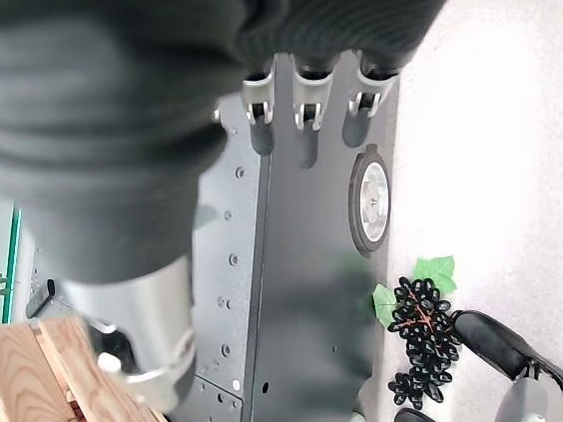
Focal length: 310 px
Check: pixel (80, 401) nearer than 58 cm to camera? Answer: Yes
What is the depth value of pixel (130, 291)? Answer: 6.3 cm
What's the depth to pixel (232, 194)? Answer: 31.9 cm
Please verify whether the lens is less than 10 cm from pixel (400, 41). Answer: Yes
Between pixel (232, 194) and pixel (400, 41), what's the distance? Answer: 25.4 cm
Which object, pixel (215, 381) or pixel (173, 308), has more distance to the camera? Answer: Pixel (215, 381)
